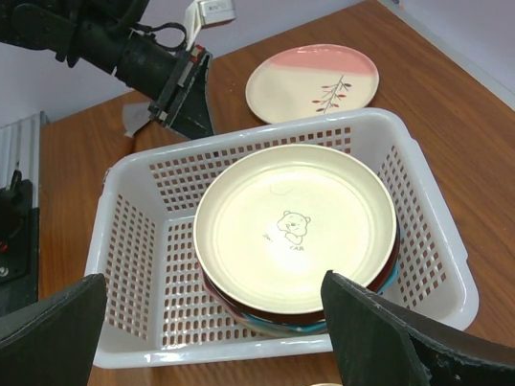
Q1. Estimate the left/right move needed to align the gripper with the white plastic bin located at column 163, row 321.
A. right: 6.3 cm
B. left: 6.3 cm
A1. B

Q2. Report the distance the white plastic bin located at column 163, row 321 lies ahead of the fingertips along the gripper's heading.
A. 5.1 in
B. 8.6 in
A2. A

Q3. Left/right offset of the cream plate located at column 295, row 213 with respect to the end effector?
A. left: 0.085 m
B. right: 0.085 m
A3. B

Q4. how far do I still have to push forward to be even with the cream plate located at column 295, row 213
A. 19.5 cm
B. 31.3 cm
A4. A

